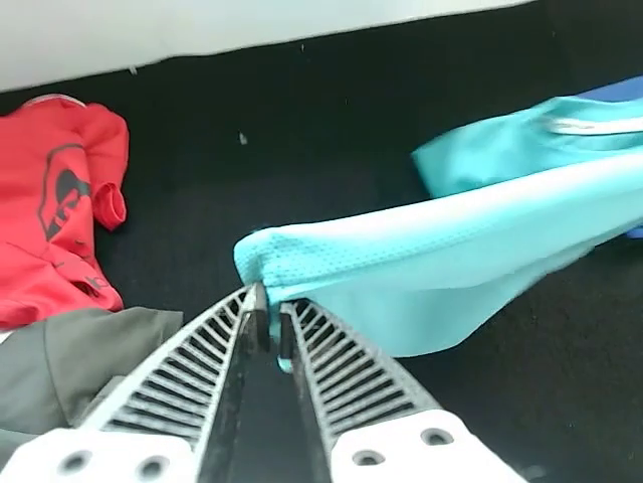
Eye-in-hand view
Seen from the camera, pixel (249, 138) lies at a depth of 53.5 cm.
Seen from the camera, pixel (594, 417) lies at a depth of 34.7 cm.
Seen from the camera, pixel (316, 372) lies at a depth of 9.8 cm.
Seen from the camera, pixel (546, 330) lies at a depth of 38.5 cm.
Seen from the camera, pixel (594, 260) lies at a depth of 41.3 cm.
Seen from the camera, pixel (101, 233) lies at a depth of 48.5 cm.
